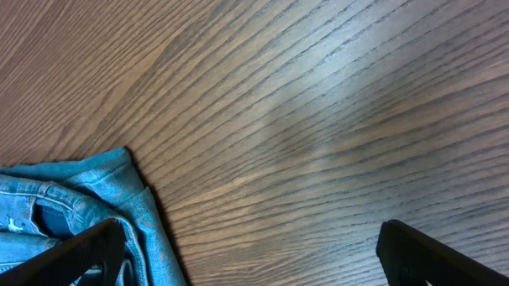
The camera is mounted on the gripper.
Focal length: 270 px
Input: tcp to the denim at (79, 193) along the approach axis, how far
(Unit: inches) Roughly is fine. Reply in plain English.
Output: Along the tool axis, the denim at (79, 193) sits beyond the tool tip by 5 inches.
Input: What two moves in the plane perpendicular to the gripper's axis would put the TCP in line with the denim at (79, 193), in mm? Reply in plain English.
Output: The in-plane displacement from the gripper axis to the denim at (79, 193) amounts to 156 millimetres left and 80 millimetres down.
